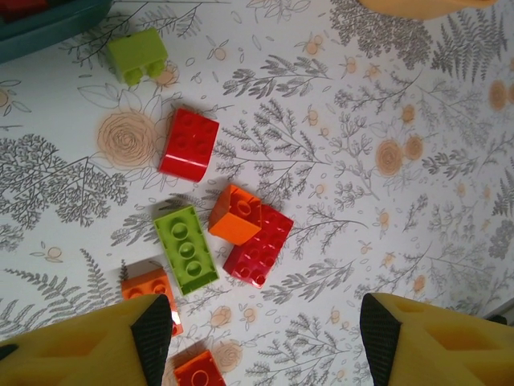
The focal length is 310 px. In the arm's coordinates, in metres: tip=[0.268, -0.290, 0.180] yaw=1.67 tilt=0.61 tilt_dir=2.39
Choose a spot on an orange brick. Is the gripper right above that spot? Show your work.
Orange brick: pixel (234, 214)
Spot straight below the gripper: (167, 229)
Offset right in the picture ≈ 0.048 m
Offset up in the picture ≈ 0.009 m
Picture right, in the arm's axes = (cos(yaw), sin(yaw)) = (cos(1.67), sin(1.67)) = (-0.099, 0.995)
Picture up, in the arm's axes = (-sin(yaw), cos(yaw)) = (-0.995, -0.099)
Move = offset right × picture right + offset up × picture up = 0.048 × (-0.099, 0.995) + 0.009 × (-0.995, -0.099) = (-0.014, 0.047) m
New position = tip + move = (0.268, -0.290) + (-0.014, 0.047) = (0.254, -0.243) m
Distance to move = √((-0.014)² + 0.047²) = 0.049 m
Lined up (within 0.02 m)? 0.049 ≥ 0.02, so no
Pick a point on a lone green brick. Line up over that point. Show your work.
Lone green brick: pixel (138, 55)
Spot straight below the gripper: (167, 229)
Offset right in the picture ≈ -0.019 m
Offset up in the picture ≈ 0.115 m
Picture right, in the arm's axes = (cos(yaw), sin(yaw)) = (cos(1.67), sin(1.67)) = (-0.099, 0.995)
Picture up, in the arm's axes = (-sin(yaw), cos(yaw)) = (-0.995, -0.099)
Move = offset right × picture right + offset up × picture up = -0.019 × (-0.099, 0.995) + 0.115 × (-0.995, -0.099) = (-0.113, -0.030) m
New position = tip + move = (0.268, -0.290) + (-0.113, -0.030) = (0.155, -0.320) m
Distance to move = √((-0.113)² + (-0.030)²) = 0.117 m
Lined up before moving (within 0.02 m)? 0.117 ≥ 0.02, so no
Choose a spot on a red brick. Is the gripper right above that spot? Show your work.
Red brick: pixel (259, 245)
Spot straight below the gripper: (167, 229)
Offset right in the picture ≈ 0.070 m
Offset up in the picture ≈ -0.018 m
Picture right, in the arm's axes = (cos(yaw), sin(yaw)) = (cos(1.67), sin(1.67)) = (-0.099, 0.995)
Picture up, in the arm's axes = (-sin(yaw), cos(yaw)) = (-0.995, -0.099)
Move = offset right × picture right + offset up × picture up = 0.070 × (-0.099, 0.995) + (-0.018) × (-0.995, -0.099) = (0.011, 0.071) m
New position = tip + move = (0.268, -0.290) + (0.011, 0.071) = (0.279, -0.219) m
Distance to move = √(0.011² + 0.071²) = 0.072 m
Lined up (within 0.02 m)? 0.072 ≥ 0.02, so no
